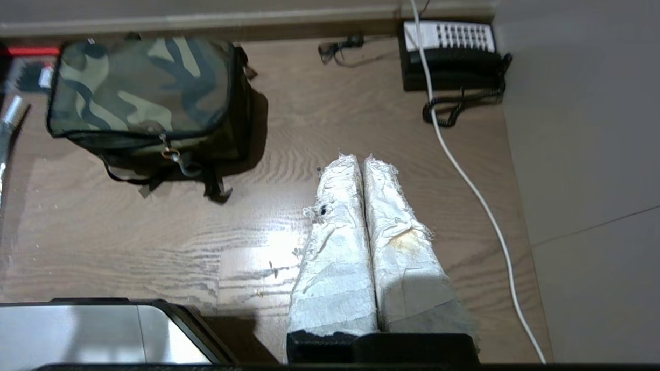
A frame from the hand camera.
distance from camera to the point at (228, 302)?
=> I'd estimate 64.7 centimetres.
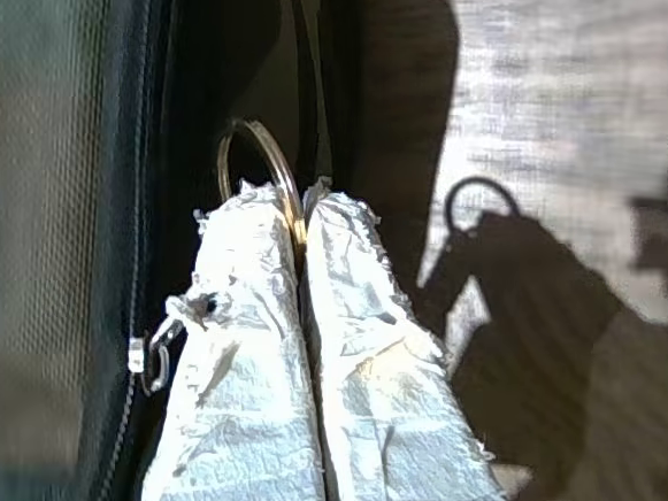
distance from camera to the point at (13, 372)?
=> I'd estimate 13.2 centimetres.
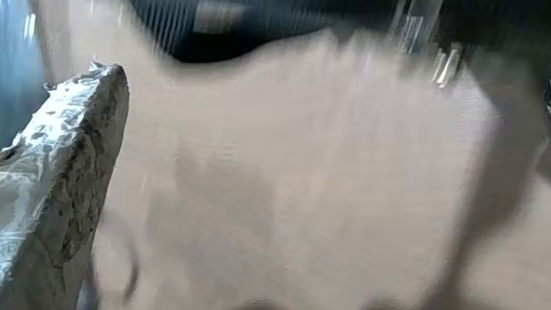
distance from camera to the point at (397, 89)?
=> I'd estimate 29.1 centimetres.
